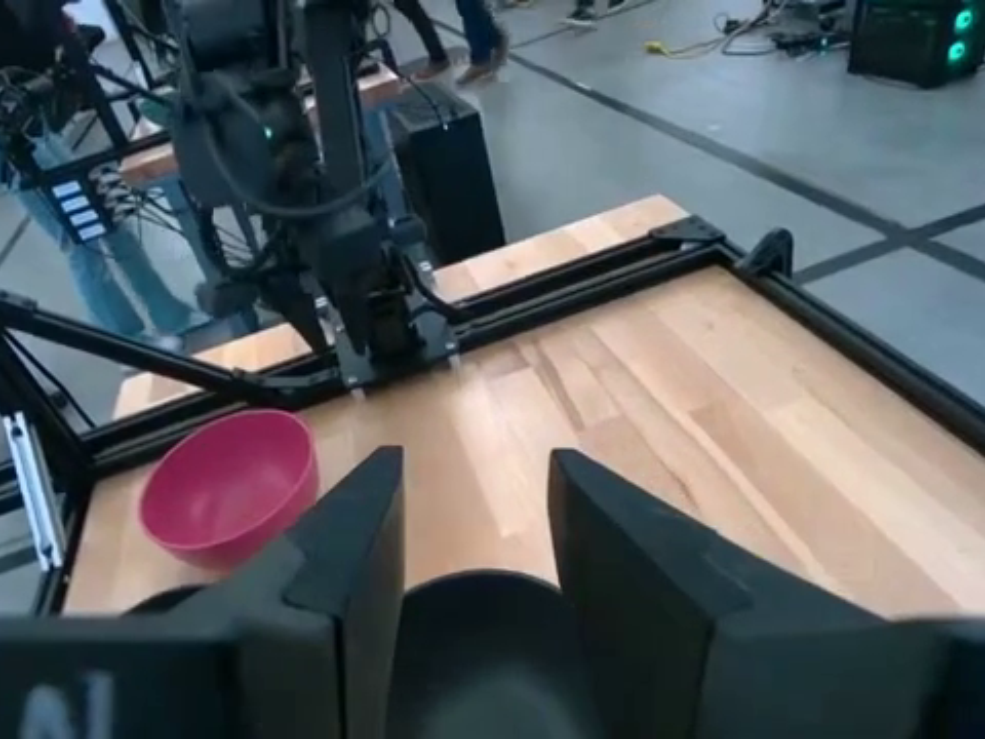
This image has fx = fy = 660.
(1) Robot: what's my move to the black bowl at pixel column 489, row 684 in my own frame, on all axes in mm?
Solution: 24 to the right, 230 down, 176 forward
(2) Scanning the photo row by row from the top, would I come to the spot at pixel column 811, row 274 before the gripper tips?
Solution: yes
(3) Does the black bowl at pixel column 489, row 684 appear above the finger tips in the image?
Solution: no
